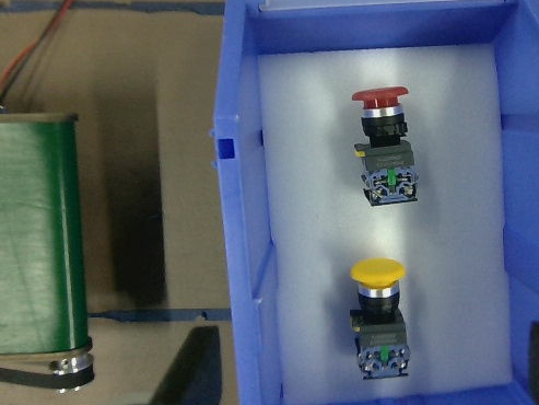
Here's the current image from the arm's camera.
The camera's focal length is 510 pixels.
would 4 inches of forward travel leave the gripper short of the yellow button at pixel (377, 273)
(yes/no)
Answer: Yes
Which direction, left or right, aligns the end effector with the white foam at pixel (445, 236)? Reply in plain English.
Answer: Right for the white foam.
For the yellow button at pixel (377, 273), what's the left/right correction for the gripper? Reply in plain English.
Answer: From here, 0.7 inches right.
Teleop check — nudging the hand 5 inches forward, would it still be short of the white foam? (yes/no)
Answer: Yes
